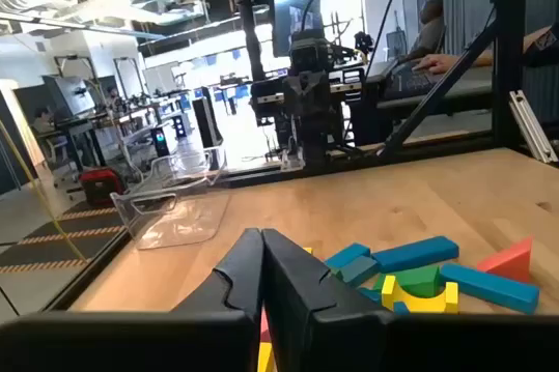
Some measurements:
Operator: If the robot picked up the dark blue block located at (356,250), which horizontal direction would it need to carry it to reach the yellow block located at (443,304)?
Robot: right
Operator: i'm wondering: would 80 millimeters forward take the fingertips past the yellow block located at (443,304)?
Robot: no
